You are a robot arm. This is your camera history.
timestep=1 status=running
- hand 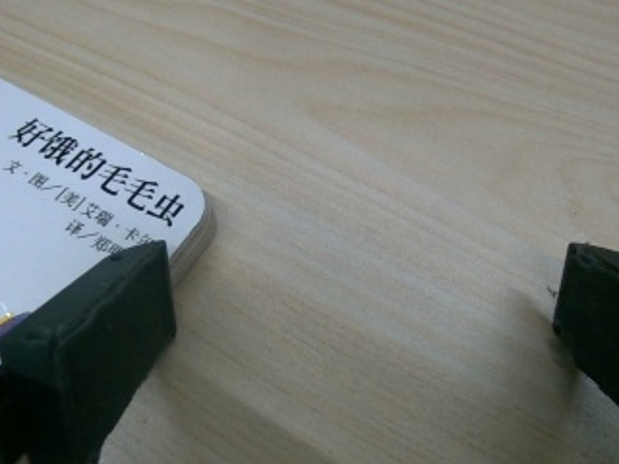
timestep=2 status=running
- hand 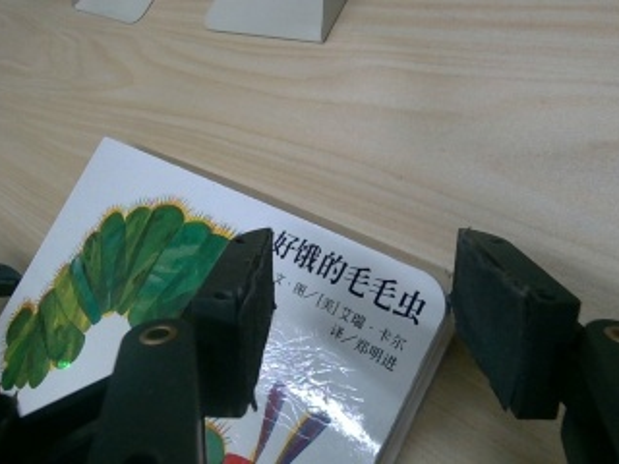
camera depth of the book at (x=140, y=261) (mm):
168
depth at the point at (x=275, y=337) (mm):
132
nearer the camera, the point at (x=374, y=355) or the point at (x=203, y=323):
point at (x=203, y=323)
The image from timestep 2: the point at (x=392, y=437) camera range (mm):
112
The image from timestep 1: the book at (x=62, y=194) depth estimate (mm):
102
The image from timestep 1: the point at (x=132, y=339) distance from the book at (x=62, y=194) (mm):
52
